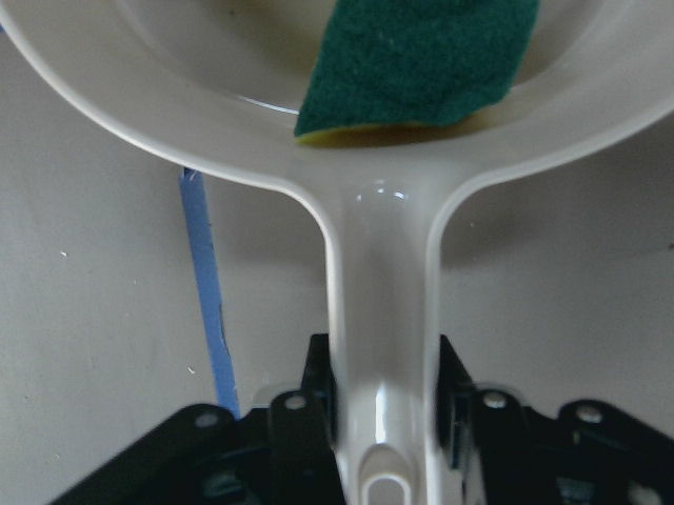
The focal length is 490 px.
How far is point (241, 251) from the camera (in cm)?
21.1
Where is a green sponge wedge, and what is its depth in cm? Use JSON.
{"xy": [401, 62], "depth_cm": 14.8}
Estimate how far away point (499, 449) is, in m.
0.091
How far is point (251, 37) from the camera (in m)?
0.178
